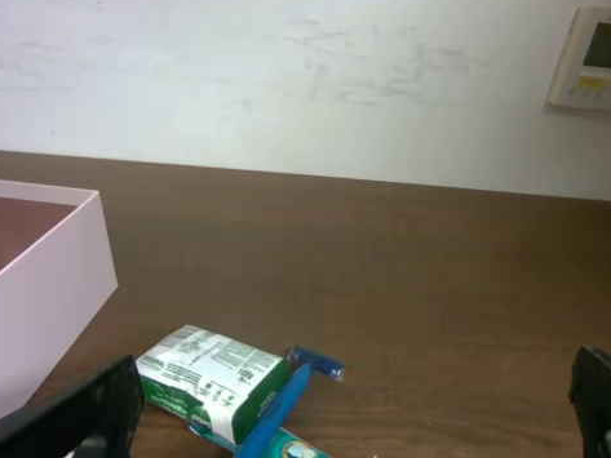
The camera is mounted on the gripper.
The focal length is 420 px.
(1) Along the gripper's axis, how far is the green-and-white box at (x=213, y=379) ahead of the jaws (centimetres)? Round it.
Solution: About 11 centimetres.
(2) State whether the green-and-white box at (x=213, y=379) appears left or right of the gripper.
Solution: Left.
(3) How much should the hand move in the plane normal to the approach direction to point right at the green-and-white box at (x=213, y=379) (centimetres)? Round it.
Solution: 8 centimetres to the left / 12 centimetres down.
